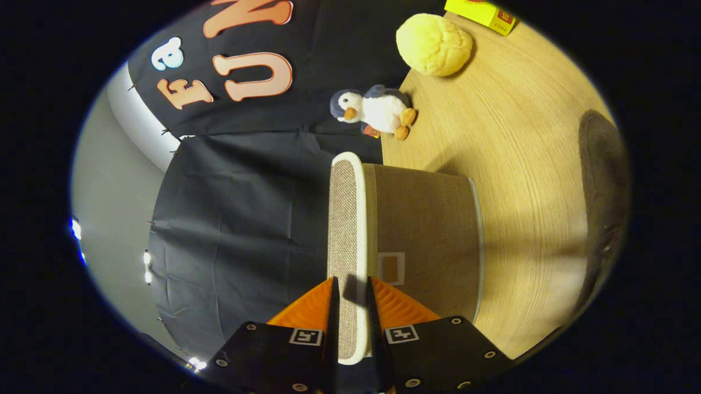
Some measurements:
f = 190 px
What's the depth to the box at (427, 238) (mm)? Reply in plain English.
The box at (427, 238) sits 192mm from the camera.
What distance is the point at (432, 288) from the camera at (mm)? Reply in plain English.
In camera coordinates, the point at (432, 288) has a depth of 172mm.
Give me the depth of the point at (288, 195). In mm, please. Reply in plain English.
From the look of it, the point at (288, 195) is 920mm from the camera.
